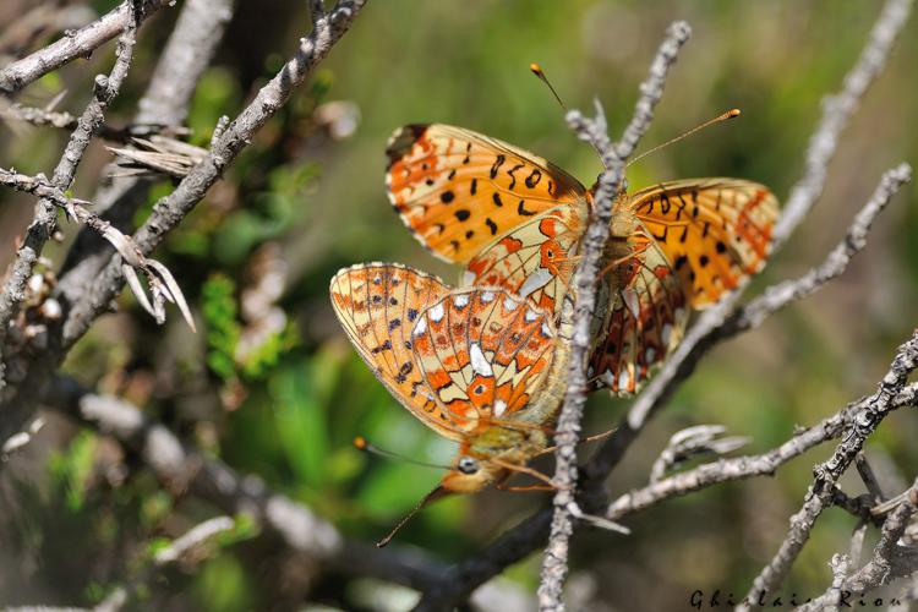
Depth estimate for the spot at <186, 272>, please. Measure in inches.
5.8 inches.
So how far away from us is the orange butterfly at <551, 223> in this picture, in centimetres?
13.7 centimetres.
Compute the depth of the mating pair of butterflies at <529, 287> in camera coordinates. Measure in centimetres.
13.8 centimetres.
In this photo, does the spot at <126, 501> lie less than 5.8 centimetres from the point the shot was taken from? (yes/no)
No.
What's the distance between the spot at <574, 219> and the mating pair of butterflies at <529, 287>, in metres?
0.008 metres.
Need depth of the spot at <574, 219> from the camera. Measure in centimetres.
13.5 centimetres.
